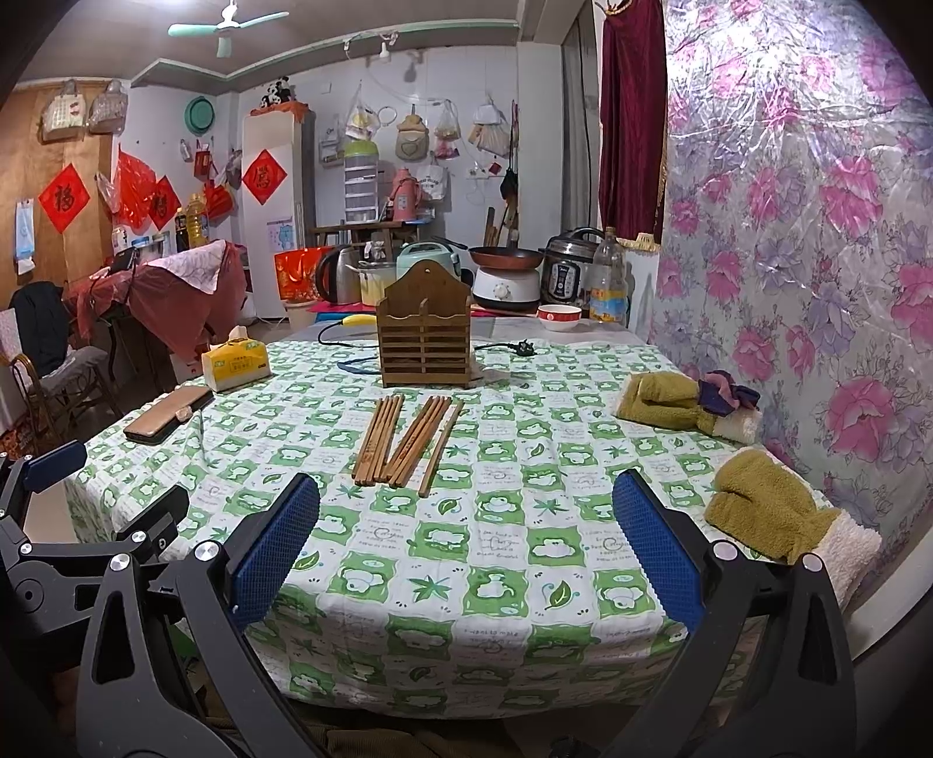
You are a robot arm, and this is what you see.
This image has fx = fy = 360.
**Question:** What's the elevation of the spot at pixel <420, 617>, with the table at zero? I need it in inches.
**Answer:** 0.0in

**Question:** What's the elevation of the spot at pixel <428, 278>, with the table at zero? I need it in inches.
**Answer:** 6.4in

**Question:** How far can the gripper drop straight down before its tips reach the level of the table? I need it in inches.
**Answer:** 5.4in

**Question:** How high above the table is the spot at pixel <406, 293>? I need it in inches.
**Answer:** 5.5in

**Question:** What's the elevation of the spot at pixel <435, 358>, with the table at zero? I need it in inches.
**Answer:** 1.7in

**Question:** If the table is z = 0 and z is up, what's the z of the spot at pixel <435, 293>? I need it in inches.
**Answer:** 5.5in

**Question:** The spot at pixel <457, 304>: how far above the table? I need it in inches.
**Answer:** 4.8in

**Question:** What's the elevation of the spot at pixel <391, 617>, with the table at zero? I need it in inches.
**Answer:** 0.0in

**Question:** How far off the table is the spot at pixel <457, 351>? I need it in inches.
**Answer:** 2.2in

